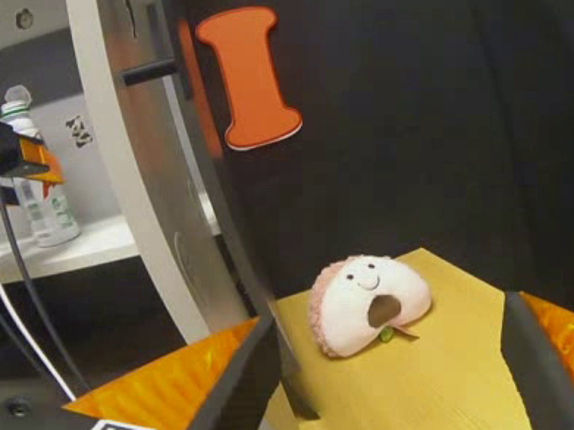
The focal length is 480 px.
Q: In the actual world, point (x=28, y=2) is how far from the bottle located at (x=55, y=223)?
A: 465 millimetres
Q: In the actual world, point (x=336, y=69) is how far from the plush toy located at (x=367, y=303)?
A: 558 millimetres
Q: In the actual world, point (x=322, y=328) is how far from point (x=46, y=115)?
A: 621 millimetres
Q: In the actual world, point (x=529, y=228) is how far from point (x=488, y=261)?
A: 138 millimetres
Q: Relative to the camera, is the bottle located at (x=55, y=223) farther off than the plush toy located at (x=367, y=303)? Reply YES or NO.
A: NO
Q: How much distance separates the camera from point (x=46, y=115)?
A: 755 millimetres
